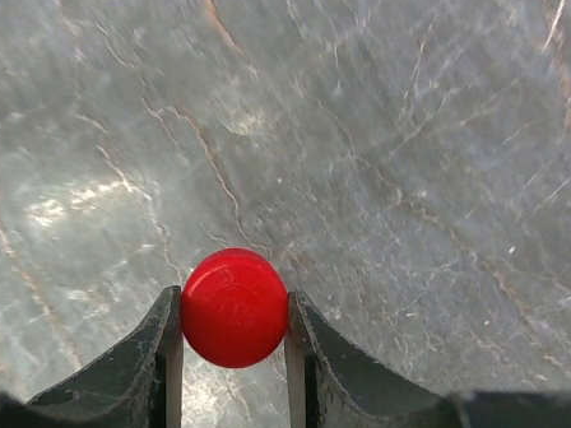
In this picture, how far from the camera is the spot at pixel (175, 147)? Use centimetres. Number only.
19.9
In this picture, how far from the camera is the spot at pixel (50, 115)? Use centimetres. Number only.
20.0
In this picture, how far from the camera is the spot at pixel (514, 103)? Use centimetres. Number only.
19.7
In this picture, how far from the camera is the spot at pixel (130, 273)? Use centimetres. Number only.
19.8
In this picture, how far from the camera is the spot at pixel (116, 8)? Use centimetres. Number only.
20.0
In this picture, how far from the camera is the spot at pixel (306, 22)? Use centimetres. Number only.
19.9
